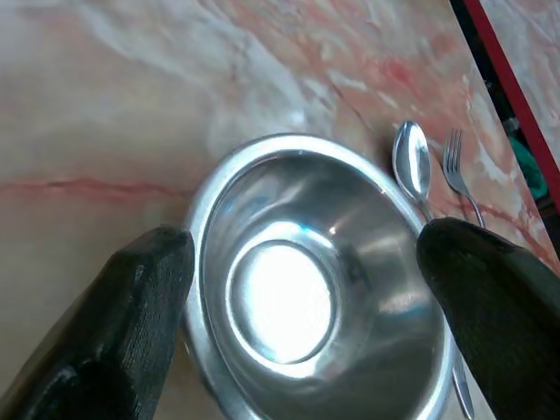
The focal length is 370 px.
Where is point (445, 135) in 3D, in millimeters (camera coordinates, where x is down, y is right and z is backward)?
(-64, 143, -315)

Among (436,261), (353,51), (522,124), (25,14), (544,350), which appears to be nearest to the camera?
(544,350)

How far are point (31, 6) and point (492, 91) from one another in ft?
1.767

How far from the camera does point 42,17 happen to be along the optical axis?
0.160 metres

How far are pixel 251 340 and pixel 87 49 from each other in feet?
0.491

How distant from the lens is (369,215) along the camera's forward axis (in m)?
0.178

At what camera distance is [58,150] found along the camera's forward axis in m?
0.142

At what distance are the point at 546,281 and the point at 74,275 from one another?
13.7cm

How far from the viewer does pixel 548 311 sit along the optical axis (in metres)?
0.060

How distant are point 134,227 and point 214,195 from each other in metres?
0.043

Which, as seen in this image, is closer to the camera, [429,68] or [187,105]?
[187,105]

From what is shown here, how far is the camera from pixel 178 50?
19.4 centimetres

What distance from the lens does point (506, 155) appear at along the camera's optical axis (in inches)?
14.57

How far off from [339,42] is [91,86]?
0.194m

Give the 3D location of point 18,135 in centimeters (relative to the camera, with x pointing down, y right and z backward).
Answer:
(-2.8, -9.9, -13.7)

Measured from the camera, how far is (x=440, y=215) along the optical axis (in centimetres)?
26.4

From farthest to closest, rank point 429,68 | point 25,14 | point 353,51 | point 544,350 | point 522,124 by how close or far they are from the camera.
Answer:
point 522,124 > point 429,68 > point 353,51 > point 25,14 > point 544,350

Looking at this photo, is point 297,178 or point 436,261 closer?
point 436,261

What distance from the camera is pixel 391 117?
0.282m

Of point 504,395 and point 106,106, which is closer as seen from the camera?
point 504,395

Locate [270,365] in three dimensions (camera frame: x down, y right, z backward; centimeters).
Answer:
(6.5, -0.4, -15.3)

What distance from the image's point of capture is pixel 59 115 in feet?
0.485

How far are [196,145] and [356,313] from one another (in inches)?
4.48
